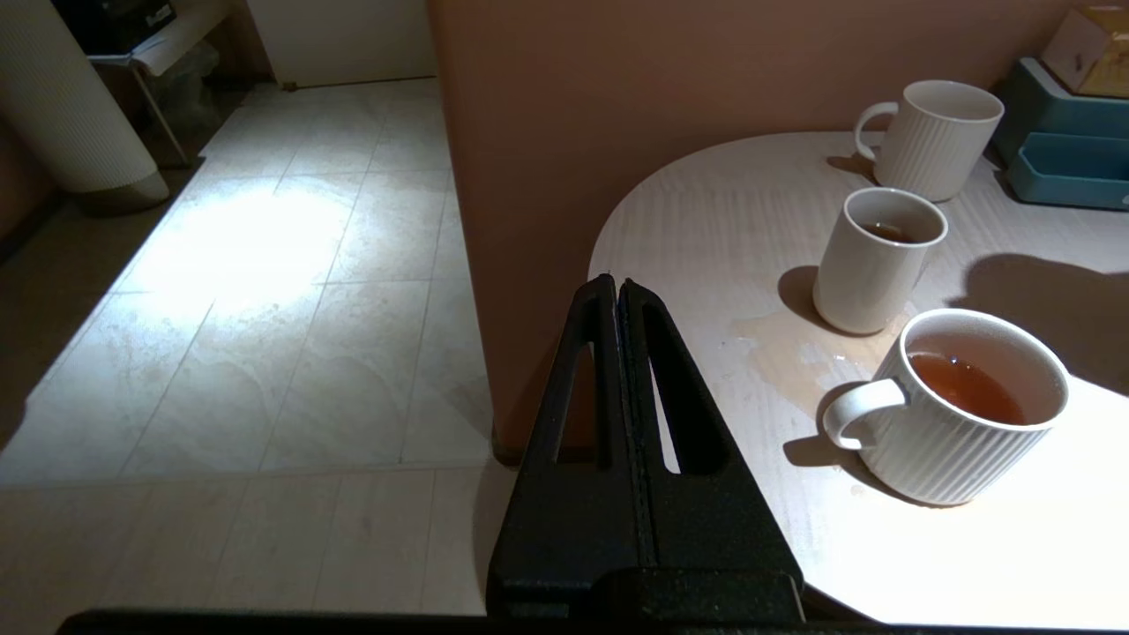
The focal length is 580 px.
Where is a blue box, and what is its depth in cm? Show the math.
Position in the image: (1068, 170)
Edges: (1066, 204), (1071, 135)
Span in pixels = sqrt((1071 - 1066)**2 + (204 - 135)**2) = 69 px
Real span ~ 7.6 cm
Depth = focal length * real span / span in pixels = 580 * 7.6 / 69 = 63.9 cm
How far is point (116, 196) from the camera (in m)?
1.984
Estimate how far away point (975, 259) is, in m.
0.552
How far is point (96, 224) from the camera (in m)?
2.009
